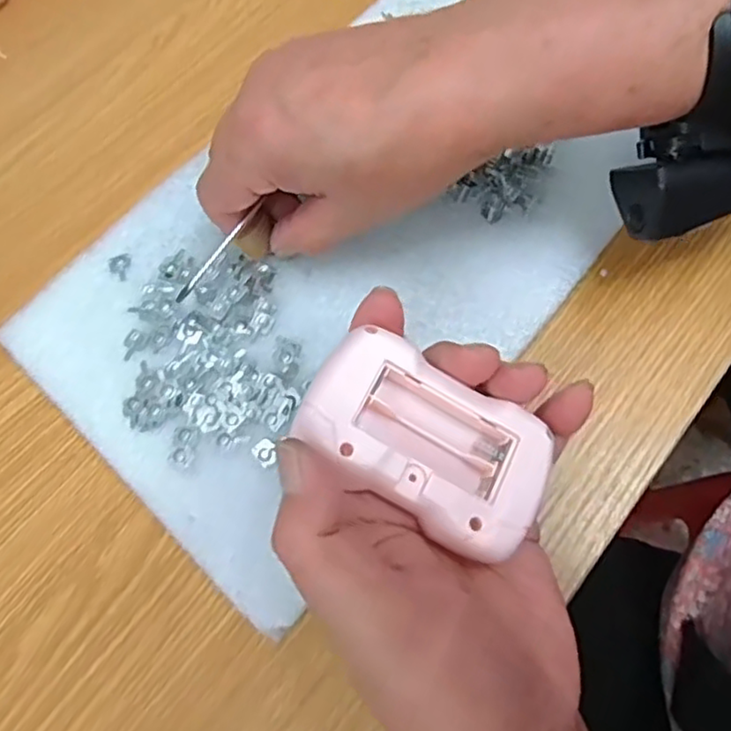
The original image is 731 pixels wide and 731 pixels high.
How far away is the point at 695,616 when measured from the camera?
13.52 inches

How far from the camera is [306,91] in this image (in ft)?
0.733

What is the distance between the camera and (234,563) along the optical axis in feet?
0.868

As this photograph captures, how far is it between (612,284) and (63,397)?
25.1 cm

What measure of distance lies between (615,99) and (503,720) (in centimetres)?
19.0

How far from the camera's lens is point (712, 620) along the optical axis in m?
0.331

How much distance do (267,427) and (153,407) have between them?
50 mm

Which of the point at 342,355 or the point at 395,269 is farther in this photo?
the point at 395,269

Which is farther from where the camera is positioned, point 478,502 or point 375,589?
point 478,502

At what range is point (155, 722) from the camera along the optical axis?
0.855 feet

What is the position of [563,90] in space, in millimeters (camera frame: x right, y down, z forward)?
(65, -90, 208)

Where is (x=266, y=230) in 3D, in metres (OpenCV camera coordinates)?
(-0.044, -0.061, 0.296)

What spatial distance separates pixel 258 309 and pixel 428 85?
0.131m

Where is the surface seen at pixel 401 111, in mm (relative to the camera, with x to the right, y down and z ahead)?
(12, -85, 215)

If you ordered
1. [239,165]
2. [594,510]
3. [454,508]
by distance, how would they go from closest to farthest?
[454,508] < [239,165] < [594,510]

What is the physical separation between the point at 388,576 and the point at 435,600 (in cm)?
1.6

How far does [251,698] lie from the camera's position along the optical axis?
258 mm

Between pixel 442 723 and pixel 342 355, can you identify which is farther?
pixel 342 355

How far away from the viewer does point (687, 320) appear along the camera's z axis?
0.973ft

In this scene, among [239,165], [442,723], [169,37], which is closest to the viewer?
[442,723]

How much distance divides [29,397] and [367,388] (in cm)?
17.2

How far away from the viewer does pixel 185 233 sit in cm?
31.7

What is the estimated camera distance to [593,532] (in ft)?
0.876
